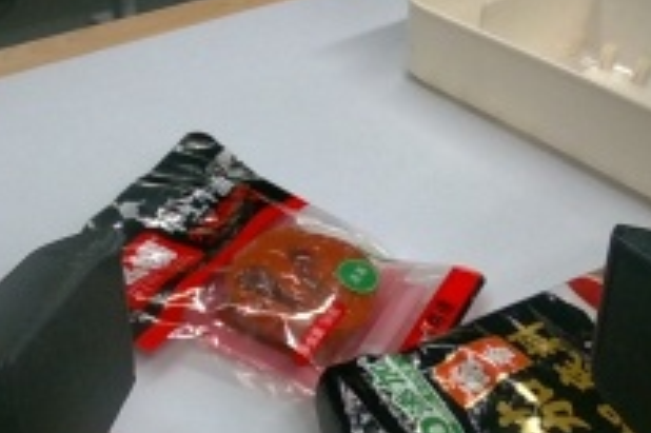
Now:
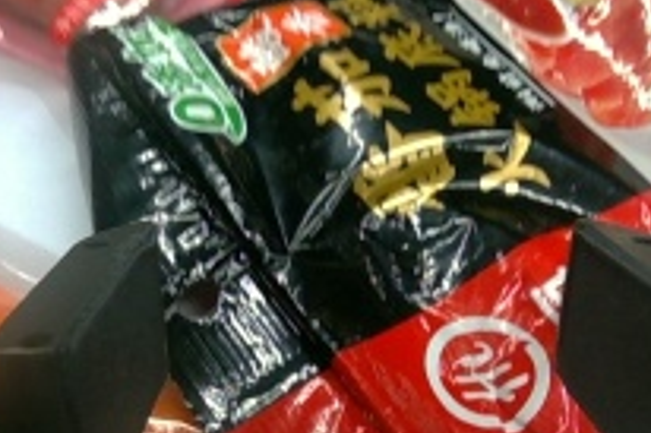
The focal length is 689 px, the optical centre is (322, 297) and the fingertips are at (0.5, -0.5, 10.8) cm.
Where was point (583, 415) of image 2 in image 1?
out of view
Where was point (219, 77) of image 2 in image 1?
[441, 400]
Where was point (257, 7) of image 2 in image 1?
[460, 343]
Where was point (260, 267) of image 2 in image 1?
out of view
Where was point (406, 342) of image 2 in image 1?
out of view
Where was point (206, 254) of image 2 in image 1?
out of view
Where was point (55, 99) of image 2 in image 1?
[289, 403]
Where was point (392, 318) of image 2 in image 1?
out of view
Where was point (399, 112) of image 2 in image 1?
[583, 429]
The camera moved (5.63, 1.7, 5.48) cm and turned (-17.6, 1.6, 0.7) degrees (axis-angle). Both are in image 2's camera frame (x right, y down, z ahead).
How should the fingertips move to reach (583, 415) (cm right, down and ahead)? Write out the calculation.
Match in image 1: out of view, so can't triangulate
Depth ≈ 14.0 cm
Right of the camera = (x - centre x) · depth / focal length = (583 - 322) · 14.0 / 689 = 5.3 cm
Down from the camera = (y - centre y) · depth / focal length = (415 - 297) · 14.0 / 689 = 2.4 cm
Offset = (right, down, depth) - fingertips = (5.3, 2.4, 14.0) - (0.5, -0.5, 10.8) = (4.8, 2.9, 3.2) cm
Between the fingers? no
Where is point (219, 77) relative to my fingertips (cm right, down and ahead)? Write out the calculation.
Match in image 1: (441, 400)
Lens distortion: small
Corrected for the turn = (441, 400) rotated by (17.6, -1.6, -0.7) degrees = (421, 185)
Parallax in x = 421 - 219 = 202 px
Pixels from centre = 421 - 322 = 99 px
Depth = (focal length · move right - pixels from centre · move ahead) / parallax = (689 · 5.63 - 99 · 5.48) / 202 = (3879.07 - 542.52) / 202 = 3336.55 / 202 = 16.5 cm
Right of the camera = (x - centre x) · depth / focal length = (219 - 322) · 16.5 / 689 = -2.5 cm
Down from the camera = (y - centre y) · depth / focal length = (77 - 297) · 16.5 / 689 = -5.3 cm
Offset = (right, down, depth) - fingertips = (-2.5, -5.3, 16.5) - (0.5, -0.5, 10.8) = (-3.0, -4.8, 5.7) cm
Between the fingers? no
